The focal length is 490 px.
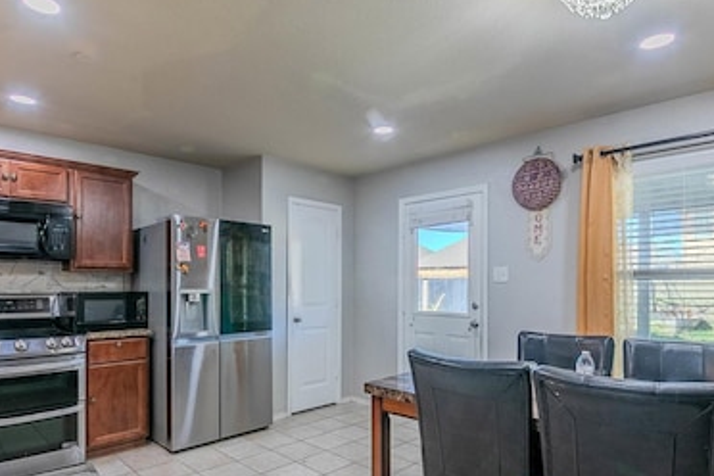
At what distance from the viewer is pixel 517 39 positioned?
2.51 meters

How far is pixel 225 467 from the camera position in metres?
3.18

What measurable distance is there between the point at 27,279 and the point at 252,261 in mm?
1725

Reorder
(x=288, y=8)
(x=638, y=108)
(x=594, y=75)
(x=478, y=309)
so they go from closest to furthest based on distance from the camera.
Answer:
(x=288, y=8)
(x=594, y=75)
(x=638, y=108)
(x=478, y=309)

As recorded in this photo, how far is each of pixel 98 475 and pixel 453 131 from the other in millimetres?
3528

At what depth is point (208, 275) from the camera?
3.77 m

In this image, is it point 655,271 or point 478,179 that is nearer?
point 655,271

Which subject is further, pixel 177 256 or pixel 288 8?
pixel 177 256

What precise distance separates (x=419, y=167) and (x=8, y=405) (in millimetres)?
3802

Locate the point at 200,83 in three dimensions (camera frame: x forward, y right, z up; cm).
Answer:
(291, -93, 89)

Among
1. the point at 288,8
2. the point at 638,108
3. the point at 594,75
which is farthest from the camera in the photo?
the point at 638,108

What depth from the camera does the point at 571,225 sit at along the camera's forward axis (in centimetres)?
371

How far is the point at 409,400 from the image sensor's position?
2.13 metres

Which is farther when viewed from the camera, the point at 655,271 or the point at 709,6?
the point at 655,271

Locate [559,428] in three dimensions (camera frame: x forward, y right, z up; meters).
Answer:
(1.57, 0.65, -0.63)

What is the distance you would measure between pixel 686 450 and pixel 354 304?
13.0ft

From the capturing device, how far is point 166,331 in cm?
358

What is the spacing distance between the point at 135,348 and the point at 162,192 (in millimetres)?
1542

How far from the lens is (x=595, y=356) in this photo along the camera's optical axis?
263cm

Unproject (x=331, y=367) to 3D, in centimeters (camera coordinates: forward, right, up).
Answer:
(494, -29, -137)

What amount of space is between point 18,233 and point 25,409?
1233 mm

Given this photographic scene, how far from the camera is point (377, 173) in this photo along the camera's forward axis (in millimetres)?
5140

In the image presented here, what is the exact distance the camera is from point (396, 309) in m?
4.80
